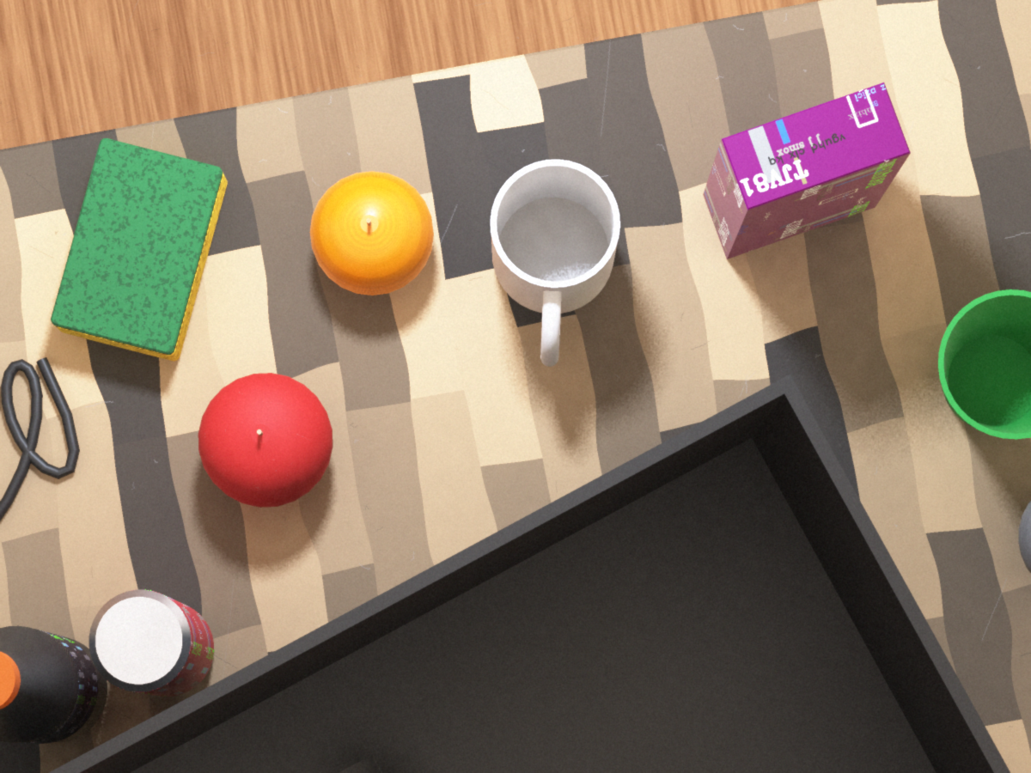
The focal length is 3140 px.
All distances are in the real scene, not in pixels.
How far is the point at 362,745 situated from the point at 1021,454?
1.328 feet

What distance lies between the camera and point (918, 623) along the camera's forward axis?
1535 millimetres

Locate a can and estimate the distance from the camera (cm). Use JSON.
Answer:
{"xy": [150, 644], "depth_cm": 162.0}

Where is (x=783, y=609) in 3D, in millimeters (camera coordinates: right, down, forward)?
(150, 125, 1753)

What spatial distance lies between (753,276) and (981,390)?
0.470ft

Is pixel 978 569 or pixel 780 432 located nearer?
pixel 780 432

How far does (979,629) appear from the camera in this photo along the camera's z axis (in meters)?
1.75

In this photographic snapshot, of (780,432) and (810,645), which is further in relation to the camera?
(810,645)

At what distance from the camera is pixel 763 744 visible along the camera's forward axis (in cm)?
174.4

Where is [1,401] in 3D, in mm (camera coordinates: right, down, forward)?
(-290, 8, 1766)

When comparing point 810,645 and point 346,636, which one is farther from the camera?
point 810,645

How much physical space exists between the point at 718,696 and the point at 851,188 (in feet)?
0.97

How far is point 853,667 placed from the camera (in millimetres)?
1749

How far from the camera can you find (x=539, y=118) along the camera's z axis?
178.9cm

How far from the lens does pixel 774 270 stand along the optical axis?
1.78m

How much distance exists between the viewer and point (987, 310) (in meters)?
1.72

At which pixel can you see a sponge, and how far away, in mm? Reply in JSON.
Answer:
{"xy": [139, 249], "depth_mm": 1745}

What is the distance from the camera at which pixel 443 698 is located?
174.7cm
